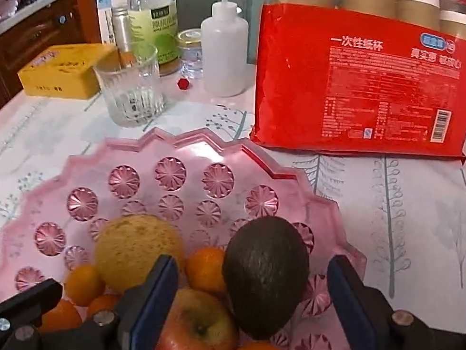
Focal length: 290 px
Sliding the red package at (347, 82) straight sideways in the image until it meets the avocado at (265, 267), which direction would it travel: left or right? left
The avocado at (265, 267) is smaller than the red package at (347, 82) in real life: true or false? true
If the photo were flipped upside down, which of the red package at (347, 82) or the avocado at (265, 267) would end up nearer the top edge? the avocado
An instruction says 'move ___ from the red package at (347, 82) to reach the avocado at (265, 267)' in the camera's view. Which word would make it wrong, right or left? right
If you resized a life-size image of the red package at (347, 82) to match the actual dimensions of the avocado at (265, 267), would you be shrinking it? yes
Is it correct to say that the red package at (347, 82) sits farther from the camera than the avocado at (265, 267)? yes
